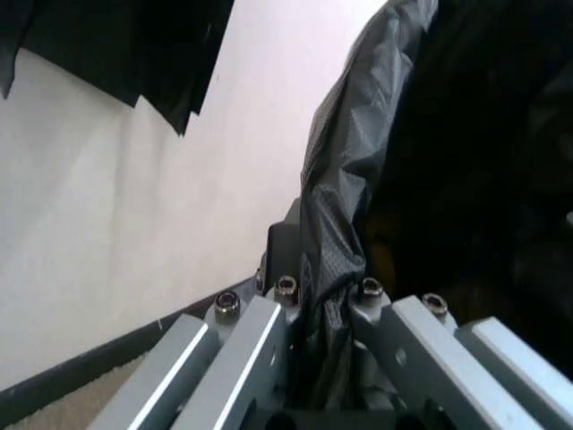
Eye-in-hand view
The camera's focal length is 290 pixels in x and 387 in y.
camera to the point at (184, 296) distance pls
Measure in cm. 64.6
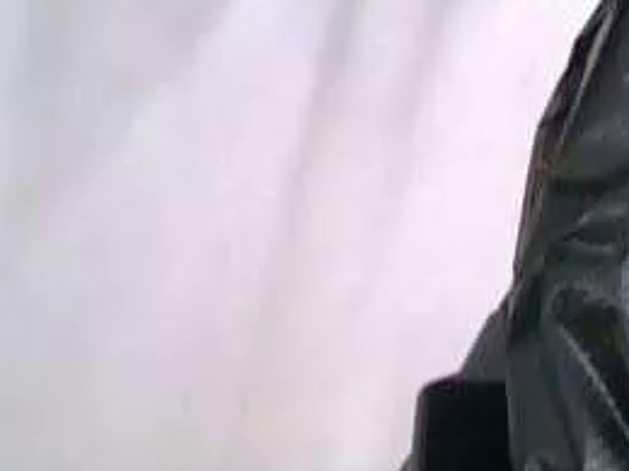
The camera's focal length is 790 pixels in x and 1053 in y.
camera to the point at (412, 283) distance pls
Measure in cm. 54.6
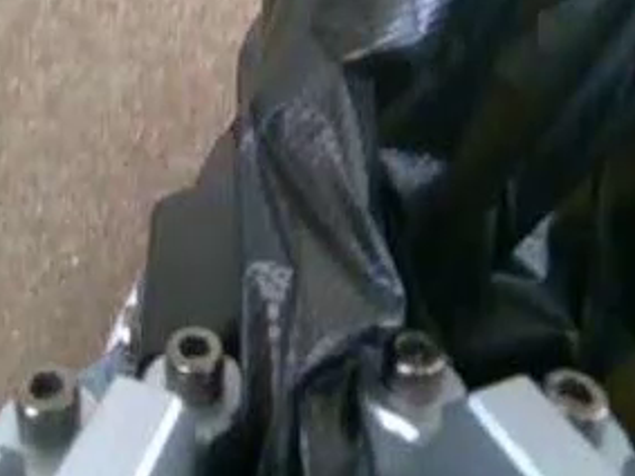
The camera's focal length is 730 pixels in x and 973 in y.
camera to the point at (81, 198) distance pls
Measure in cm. 33.9
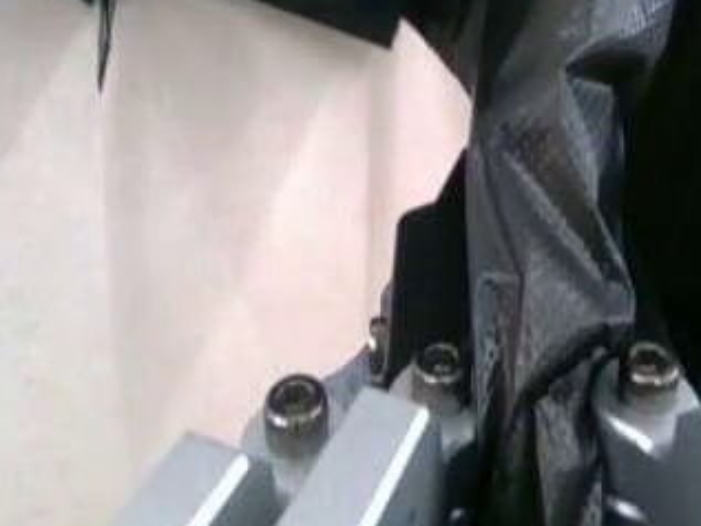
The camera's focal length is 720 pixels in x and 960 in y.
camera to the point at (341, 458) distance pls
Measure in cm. 8.0
